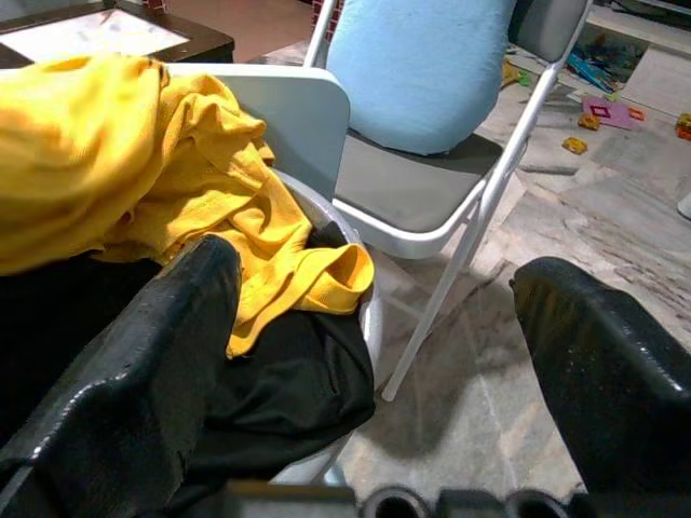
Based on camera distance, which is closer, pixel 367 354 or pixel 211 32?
pixel 367 354

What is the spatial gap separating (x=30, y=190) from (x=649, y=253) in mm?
1515

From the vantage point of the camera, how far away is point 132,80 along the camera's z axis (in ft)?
0.951

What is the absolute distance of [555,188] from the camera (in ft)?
4.794

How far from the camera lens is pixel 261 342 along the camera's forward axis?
297 millimetres

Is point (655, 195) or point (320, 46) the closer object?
point (320, 46)

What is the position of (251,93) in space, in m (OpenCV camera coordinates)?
(-0.091, -0.159, 0.415)

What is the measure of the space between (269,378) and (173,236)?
0.417 ft

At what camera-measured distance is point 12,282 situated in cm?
22.7

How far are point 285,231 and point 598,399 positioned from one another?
312 millimetres

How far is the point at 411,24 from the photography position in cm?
69.5

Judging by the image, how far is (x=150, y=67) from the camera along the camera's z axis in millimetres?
303

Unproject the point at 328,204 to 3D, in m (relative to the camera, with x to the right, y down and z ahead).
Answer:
(-0.014, -0.047, 0.378)

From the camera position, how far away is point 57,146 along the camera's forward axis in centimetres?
24.6

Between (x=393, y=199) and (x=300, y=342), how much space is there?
43.1cm

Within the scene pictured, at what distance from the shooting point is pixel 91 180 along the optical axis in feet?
0.861

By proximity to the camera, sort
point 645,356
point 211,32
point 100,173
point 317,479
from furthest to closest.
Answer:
point 211,32
point 100,173
point 317,479
point 645,356

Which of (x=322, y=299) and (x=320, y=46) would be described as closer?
(x=322, y=299)

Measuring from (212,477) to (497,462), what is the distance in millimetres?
777

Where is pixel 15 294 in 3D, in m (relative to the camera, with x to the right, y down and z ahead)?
(-0.169, 0.018, 0.221)

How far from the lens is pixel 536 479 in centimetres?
83.1

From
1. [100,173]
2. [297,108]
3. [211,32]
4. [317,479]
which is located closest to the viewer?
[317,479]

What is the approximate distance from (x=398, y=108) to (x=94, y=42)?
67.8 centimetres
